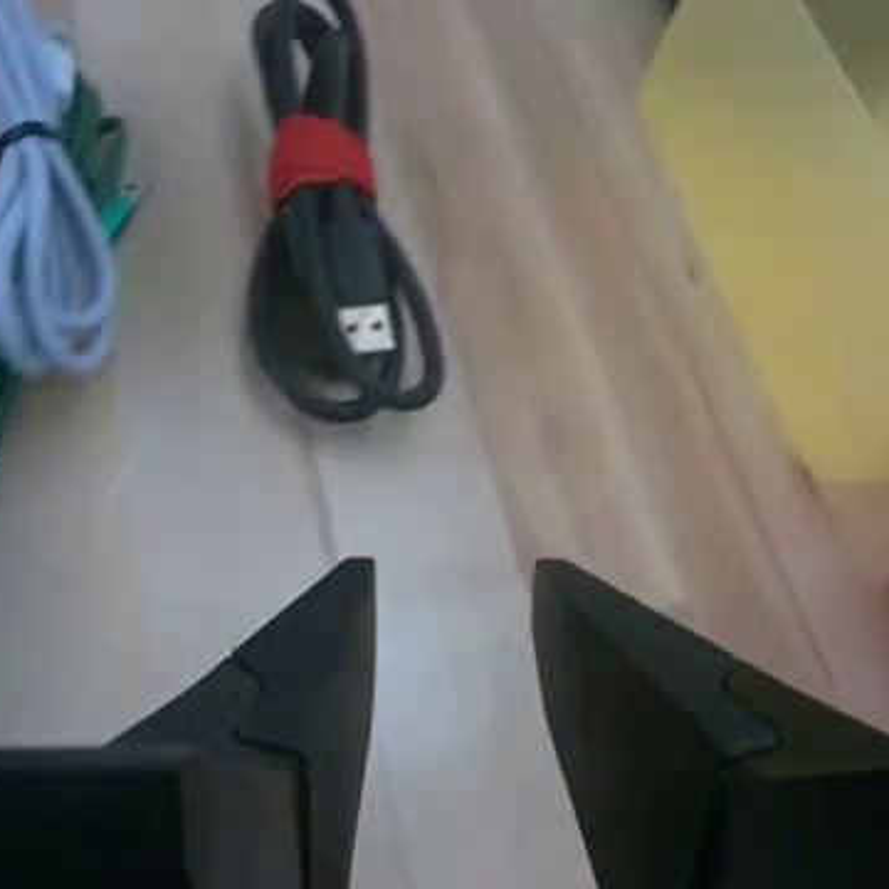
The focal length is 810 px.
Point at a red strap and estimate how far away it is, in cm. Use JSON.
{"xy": [319, 151], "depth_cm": 19.7}
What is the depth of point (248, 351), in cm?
19.7
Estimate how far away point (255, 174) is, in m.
0.225
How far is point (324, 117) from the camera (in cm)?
20.4
